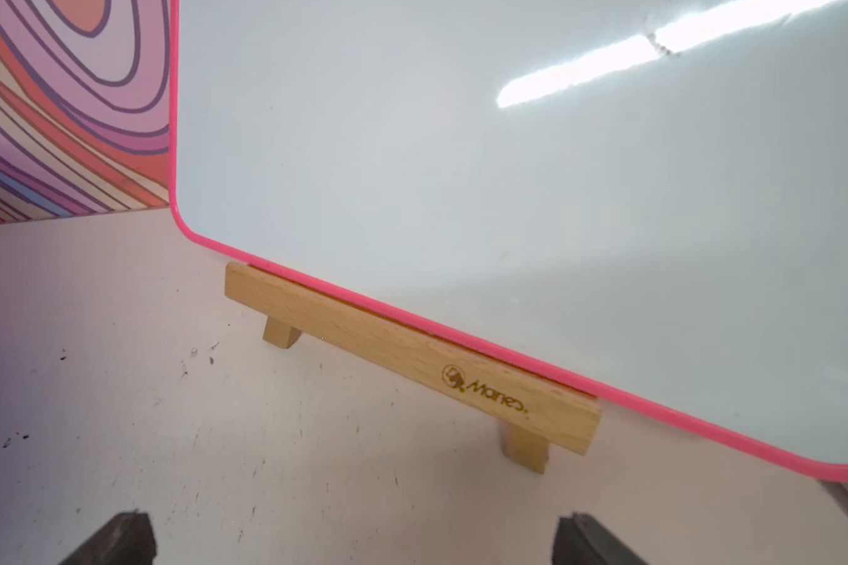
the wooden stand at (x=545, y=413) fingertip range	103 mm
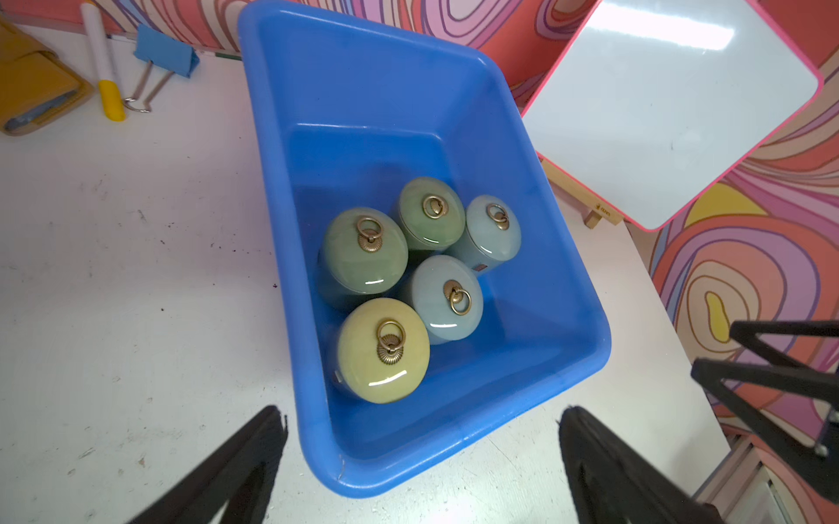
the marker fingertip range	414 mm
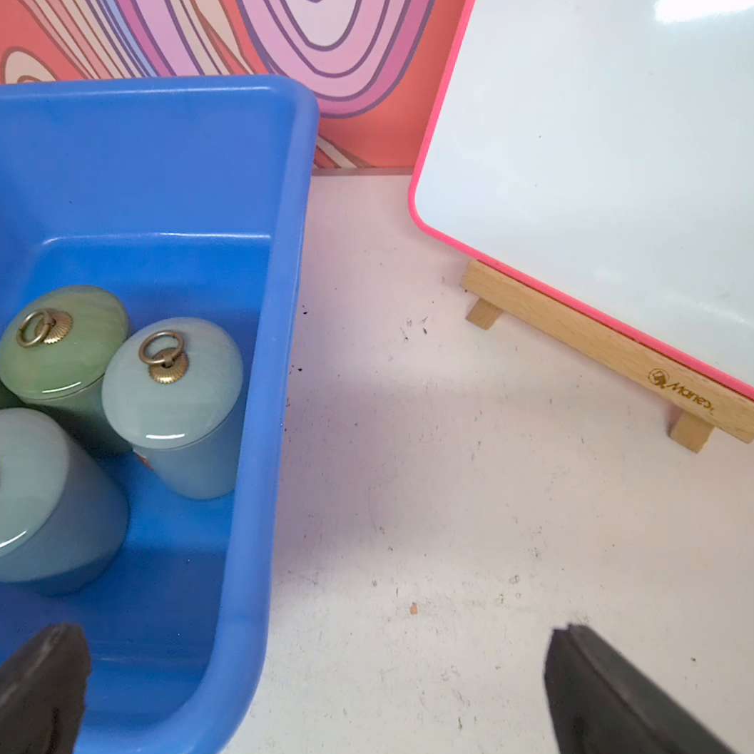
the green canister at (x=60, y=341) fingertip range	256 mm
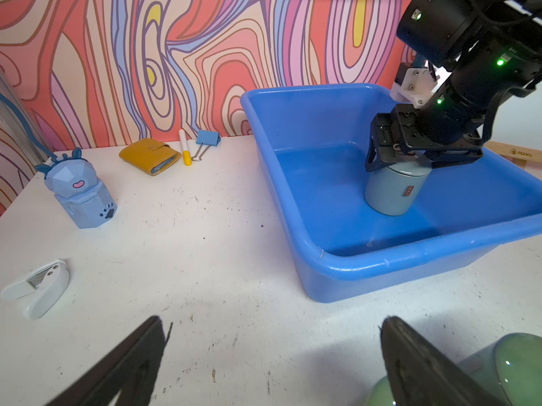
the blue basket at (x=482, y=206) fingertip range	362 mm
